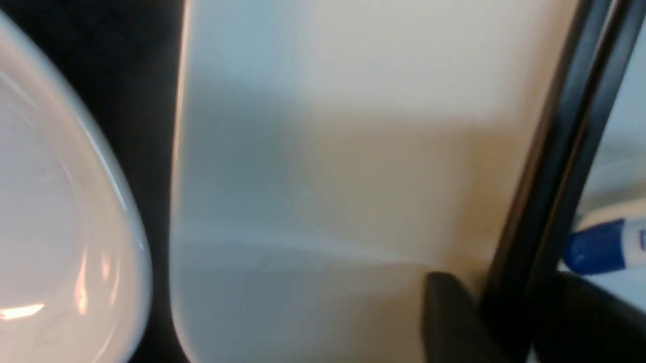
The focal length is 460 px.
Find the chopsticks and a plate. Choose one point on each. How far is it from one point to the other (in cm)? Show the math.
Chopsticks: at (562, 126), depth ~ 9.8 cm
Plate: at (327, 150), depth ~ 11.1 cm
Offset across the image ~ 5.0 cm
Depth offset = 11.1 - 9.8 = 1.3 cm
Straight-line distance = sqrt(offset across the image**2 + depth offset**2) = sqrt(5.0**2 + 1.3**2) = 5.2 cm
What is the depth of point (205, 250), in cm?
11.3
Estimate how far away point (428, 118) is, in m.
0.108
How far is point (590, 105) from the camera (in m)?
0.096
